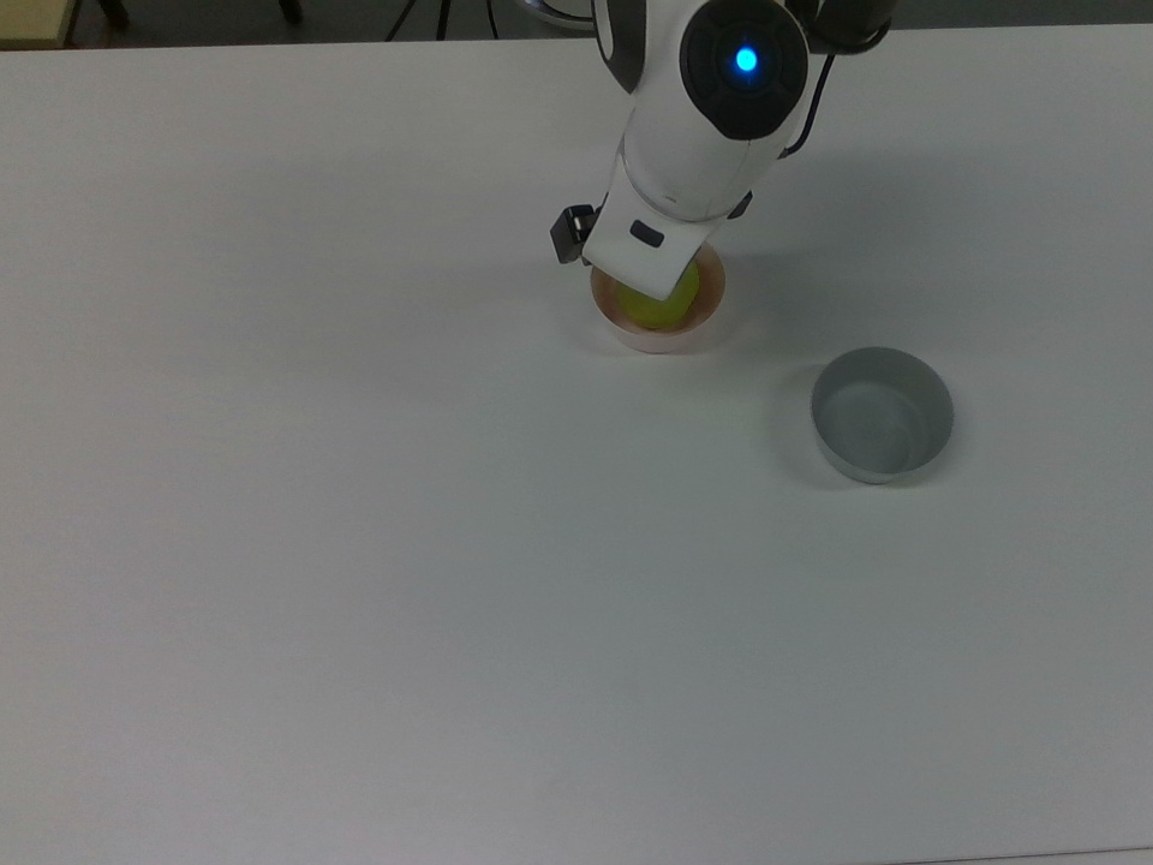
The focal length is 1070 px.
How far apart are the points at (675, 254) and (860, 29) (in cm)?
17.2
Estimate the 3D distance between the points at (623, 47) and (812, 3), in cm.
11.0
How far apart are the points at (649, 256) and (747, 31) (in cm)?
17.3
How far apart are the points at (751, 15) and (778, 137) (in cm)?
6.3
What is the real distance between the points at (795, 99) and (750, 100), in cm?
2.6
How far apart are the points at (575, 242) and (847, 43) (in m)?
0.244
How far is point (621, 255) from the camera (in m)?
0.678
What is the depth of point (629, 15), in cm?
58.5
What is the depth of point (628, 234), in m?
0.677
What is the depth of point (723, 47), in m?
0.541
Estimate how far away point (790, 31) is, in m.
0.551
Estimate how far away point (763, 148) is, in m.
0.568
